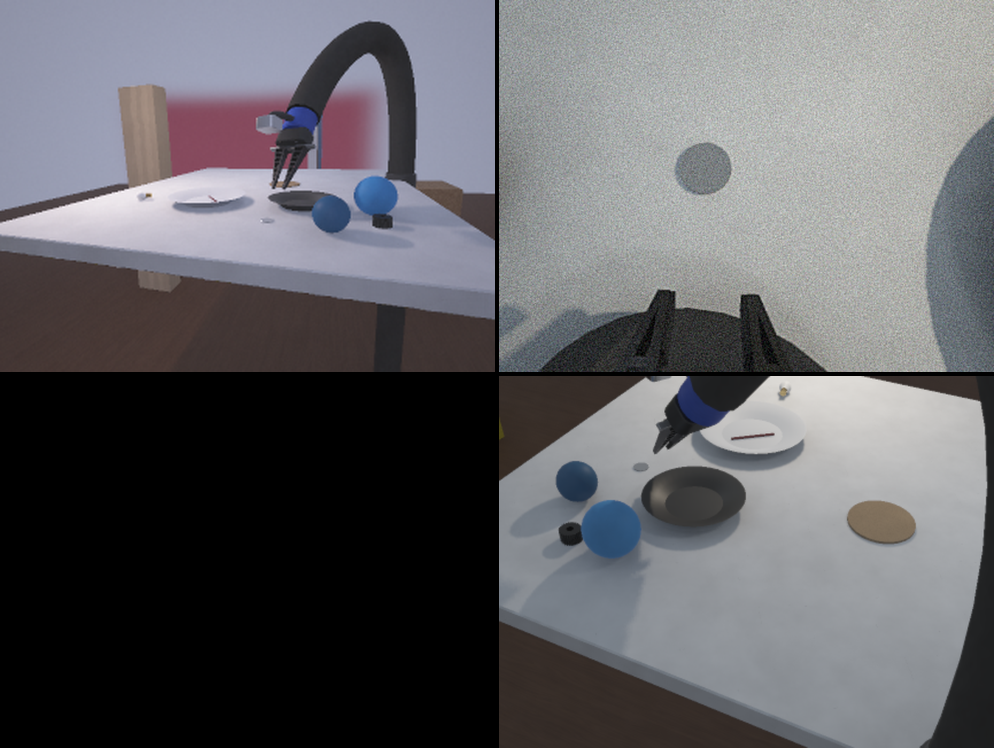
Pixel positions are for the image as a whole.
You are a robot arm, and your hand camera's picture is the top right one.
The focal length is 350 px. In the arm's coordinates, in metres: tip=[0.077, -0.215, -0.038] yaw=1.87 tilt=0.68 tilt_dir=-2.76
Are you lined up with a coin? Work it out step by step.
Coin: at (705, 168)
Going straight down, the gripper lands at: (716, 280)
Error right in the image ≈ -0.007 m
Error up in the image ≈ 0.046 m
Image right, in the arm's axes = (cos(yaw), sin(yaw)) = (cos(1.87), sin(1.87)) = (-0.295, 0.956)
Image up, in the arm's axes = (-sin(yaw), cos(yaw)) = (-0.956, -0.295)
Move = error right · image right + error up · image up = -0.007 · (-0.295, 0.956) + 0.046 · (-0.956, -0.295) = (-0.042, -0.020) m
Target = tip + move = (0.077, -0.215) + (-0.042, -0.020) = (0.035, -0.235) m
Length of the move = √((-0.042)² + (-0.020)²) = 0.047 m
Lined up (within 0.02 m)? 0.047 ≥ 0.02, so no
